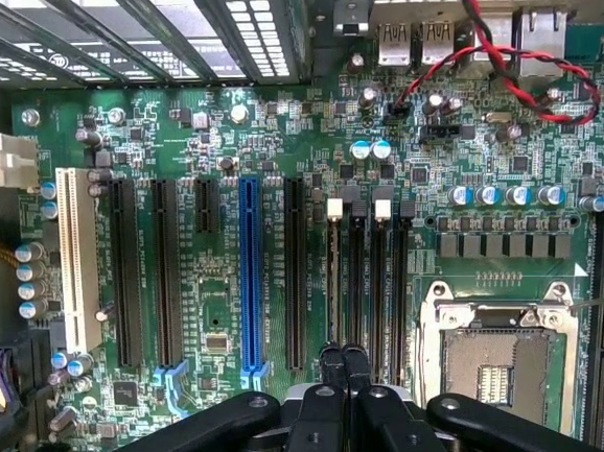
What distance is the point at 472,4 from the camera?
0.258ft

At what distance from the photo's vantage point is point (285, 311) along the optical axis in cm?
19.5

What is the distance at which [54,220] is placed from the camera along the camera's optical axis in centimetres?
19.6

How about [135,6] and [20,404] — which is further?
[20,404]

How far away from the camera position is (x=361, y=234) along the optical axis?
189 millimetres

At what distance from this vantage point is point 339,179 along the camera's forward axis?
19.3 centimetres

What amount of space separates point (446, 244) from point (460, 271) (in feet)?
0.056

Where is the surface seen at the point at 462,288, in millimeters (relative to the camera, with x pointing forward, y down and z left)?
(193, 30, -76)

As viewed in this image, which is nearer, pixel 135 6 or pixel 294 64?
pixel 135 6

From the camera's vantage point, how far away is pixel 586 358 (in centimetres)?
19.3

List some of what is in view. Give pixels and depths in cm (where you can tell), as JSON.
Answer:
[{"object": "board", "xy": [212, 139], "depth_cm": 19.4}, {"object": "open processor socket", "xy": [501, 362], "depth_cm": 19.2}, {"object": "white latch", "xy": [384, 207], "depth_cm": 17.4}, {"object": "red-and-black wires", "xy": [516, 60]}]

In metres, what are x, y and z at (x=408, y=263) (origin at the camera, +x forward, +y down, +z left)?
(0.193, 0.018, -0.050)

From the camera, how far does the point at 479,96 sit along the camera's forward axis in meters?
0.187

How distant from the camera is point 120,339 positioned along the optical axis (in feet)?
0.643

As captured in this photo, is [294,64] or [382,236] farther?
[382,236]

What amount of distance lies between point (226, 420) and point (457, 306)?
13.3 centimetres

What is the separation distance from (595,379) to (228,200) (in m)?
0.193

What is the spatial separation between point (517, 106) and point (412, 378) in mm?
136
